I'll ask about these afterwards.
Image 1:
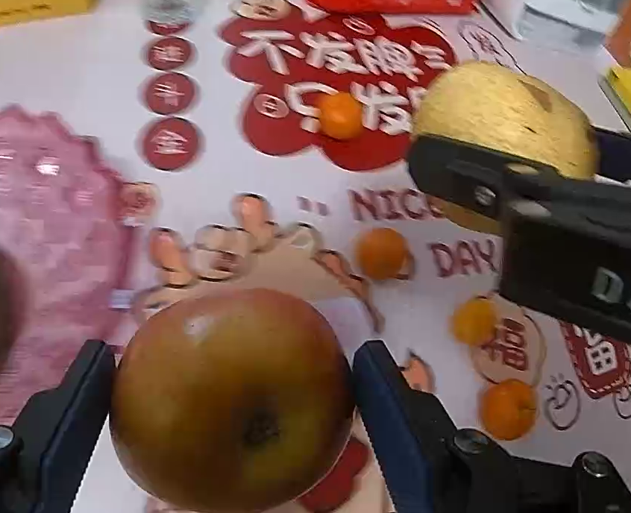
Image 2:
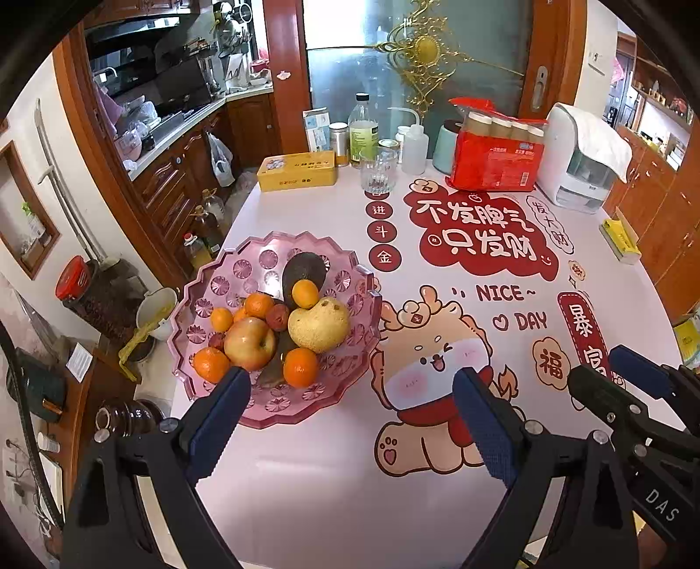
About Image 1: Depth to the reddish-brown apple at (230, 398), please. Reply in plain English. Roughly 0.09 m from the viewpoint.
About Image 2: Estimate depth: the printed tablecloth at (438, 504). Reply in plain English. 0.23 m or so.
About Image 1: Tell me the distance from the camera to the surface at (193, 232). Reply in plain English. Somewhere near 0.33 m.
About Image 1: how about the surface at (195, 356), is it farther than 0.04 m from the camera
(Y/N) Y
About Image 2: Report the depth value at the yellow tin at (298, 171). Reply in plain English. Depth: 0.55 m.
